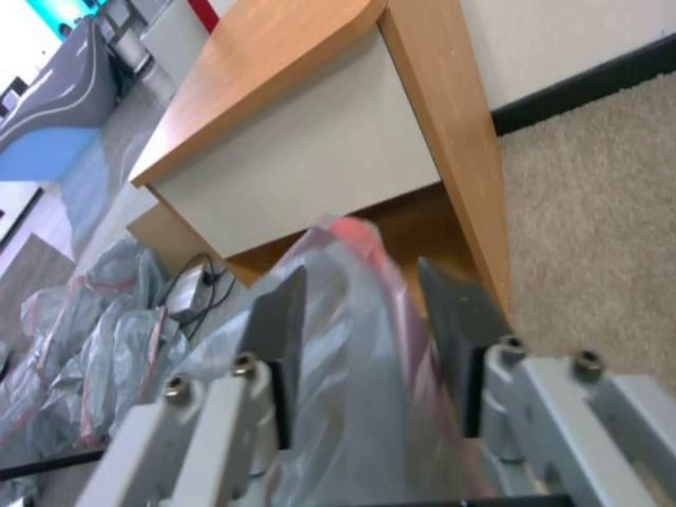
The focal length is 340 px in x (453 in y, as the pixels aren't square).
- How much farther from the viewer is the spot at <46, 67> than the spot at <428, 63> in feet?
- approximately 13.4 feet
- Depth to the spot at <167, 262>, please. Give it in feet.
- approximately 4.1 feet
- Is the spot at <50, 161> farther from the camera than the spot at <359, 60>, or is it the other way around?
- the spot at <50, 161>
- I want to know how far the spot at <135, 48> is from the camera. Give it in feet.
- approximately 16.2 feet
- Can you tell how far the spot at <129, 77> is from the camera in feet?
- approximately 16.8 feet
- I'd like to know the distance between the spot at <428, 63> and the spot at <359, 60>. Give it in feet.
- approximately 0.3 feet
